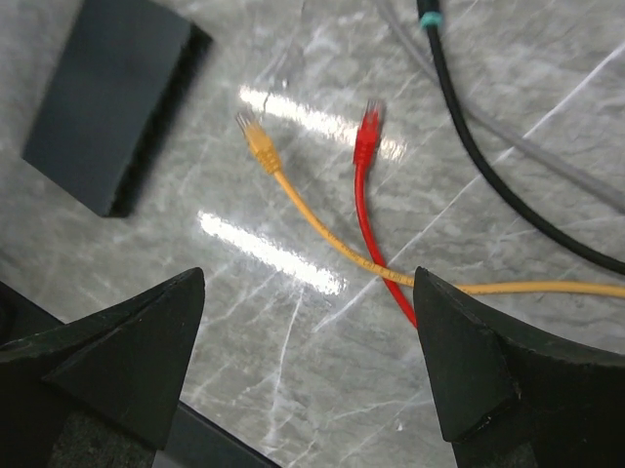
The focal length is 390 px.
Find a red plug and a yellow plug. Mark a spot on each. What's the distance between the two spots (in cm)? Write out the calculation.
Red plug: at (367, 136), depth ≈ 24.2 cm
Yellow plug: at (264, 150), depth ≈ 23.8 cm
Gap in the image plane ≈ 6.5 cm
Depth gap = 24.2 - 23.8 = 0.4 cm
Distance = sqrt(gap in the image plane^2 + depth gap^2) = sqrt(6.5^2 + 0.4^2) = 6.5 cm
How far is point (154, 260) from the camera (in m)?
0.305
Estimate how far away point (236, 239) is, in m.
0.283
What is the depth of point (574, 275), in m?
0.219
